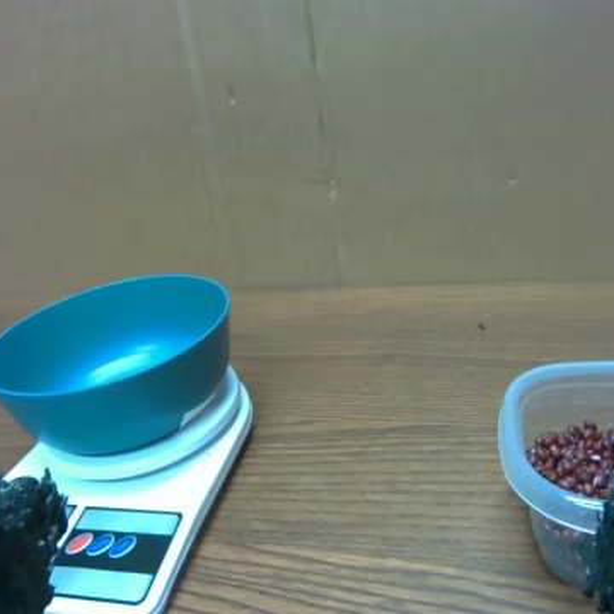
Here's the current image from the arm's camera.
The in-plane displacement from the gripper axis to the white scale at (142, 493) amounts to 12.1 centimeters to the left and 17.7 centimeters down.
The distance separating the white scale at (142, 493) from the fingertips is 28.6 centimeters.
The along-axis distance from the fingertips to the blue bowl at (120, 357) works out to 32.1 centimeters.
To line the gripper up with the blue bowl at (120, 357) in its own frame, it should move 18.0 centimeters to the left and 15.6 centimeters down.
